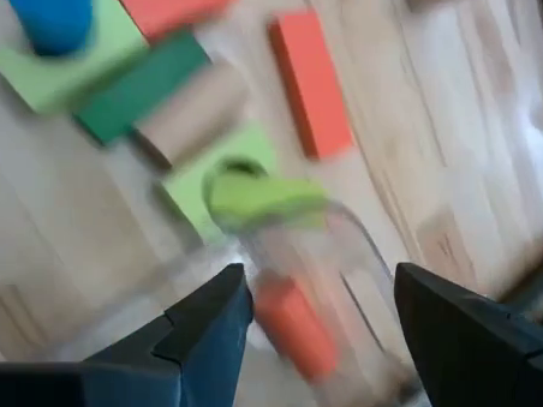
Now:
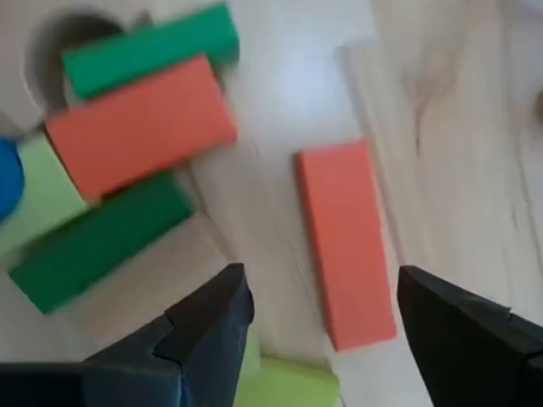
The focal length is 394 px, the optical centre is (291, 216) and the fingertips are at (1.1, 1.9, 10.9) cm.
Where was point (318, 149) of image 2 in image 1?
[287, 16]
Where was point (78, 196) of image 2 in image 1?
[135, 27]
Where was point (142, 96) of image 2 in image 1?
out of view
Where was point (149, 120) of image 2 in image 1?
out of view
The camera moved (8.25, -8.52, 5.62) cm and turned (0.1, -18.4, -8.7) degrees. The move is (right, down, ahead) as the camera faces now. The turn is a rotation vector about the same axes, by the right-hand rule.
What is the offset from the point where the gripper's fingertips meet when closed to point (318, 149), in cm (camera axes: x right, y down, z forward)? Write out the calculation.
Match in image 1: (287, 16)
Lens distortion: small
Corrected for the turn = (287, 16) rotated by (-0.1, 18.4, 8.7) degrees = (450, 16)
Shift in y = 16 − 149 = -133 px
Pixels from centre = 16 − 216 = -200 px
Depth = (focal length × move down − pixels from centre × move ahead) / shift = (394 × (-8.52) − (-200) × 5.62) / (-133) = (-3356.88 − (-1124)) / (-133) = -2232.88 / (-133) = 16.8 cm
Right of the camera = (x − centre x) × depth / focal length = (318 − 291) × 16.8 / 394 = 1.2 cm
Down from the camera = (y − centre y) × depth / focal length = (149 − 216) × 16.8 / 394 = -2.9 cm
From the fingertips = (right, down, depth) − fingertips = (1.2, -2.9, 16.8) − (1.1, 1.9, 10.9) = (0.1, -4.8, 5.9) cm
Between the fingers? no
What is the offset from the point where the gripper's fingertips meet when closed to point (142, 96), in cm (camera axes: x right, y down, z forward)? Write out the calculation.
Match in image 1: out of view, so can't triangulate
Estimated depth ≈ 13.6 cm
Right of the camera = (x − centre x) × depth / focal length = (142 − 291) × 13.6 / 394 = -5.1 cm
Down from the camera = (y − centre y) × depth / focal length = (96 − 216) × 13.6 / 394 = -4.1 cm
From the fingertips = (right, down, depth) − fingertips = (-5.1, -4.1, 13.6) − (1.1, 1.9, 10.9) = (-6.2, -6.0, 2.7) cm
Between the fingers? no
